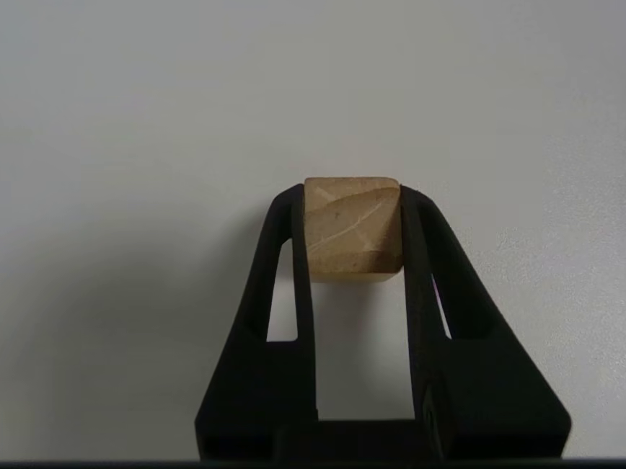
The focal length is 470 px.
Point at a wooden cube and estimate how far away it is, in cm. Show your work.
Pixel: (353, 228)
Edge pixels: (352, 177), (354, 280)
Size in the image = sqrt((354 - 352)^2 + (280 - 177)^2) = 103 px
Physical size ≈ 2.6 cm
Distance = focal length * physical size / size in the image = 470 * 2.6 / 103 = 11.9 cm
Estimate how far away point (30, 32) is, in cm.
18.6
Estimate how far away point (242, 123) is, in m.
0.164
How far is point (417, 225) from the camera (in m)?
0.108
